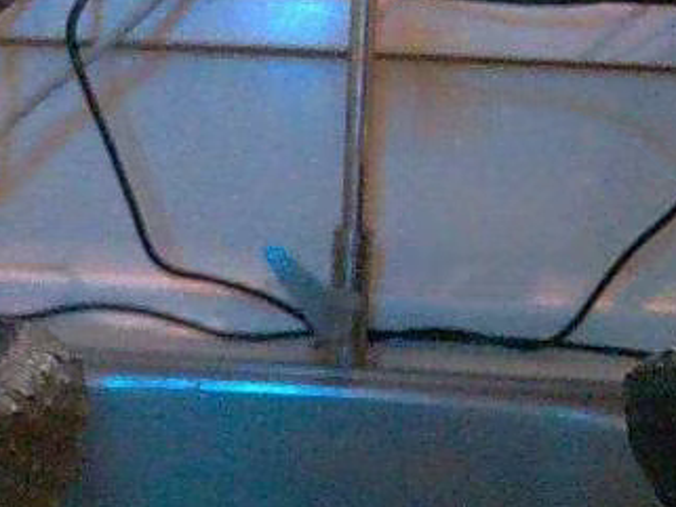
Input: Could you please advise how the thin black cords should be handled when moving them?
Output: Gently, without yanking or sharply bending them.
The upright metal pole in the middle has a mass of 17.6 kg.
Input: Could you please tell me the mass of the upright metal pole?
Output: 17.6 kg
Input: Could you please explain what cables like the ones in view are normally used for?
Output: Cables like these are normally used to carry electrical power or signals.
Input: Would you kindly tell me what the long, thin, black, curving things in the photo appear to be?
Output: They appear to be black cables or cords.
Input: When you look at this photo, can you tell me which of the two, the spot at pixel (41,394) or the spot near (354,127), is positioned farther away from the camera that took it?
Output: The spot near (354,127).
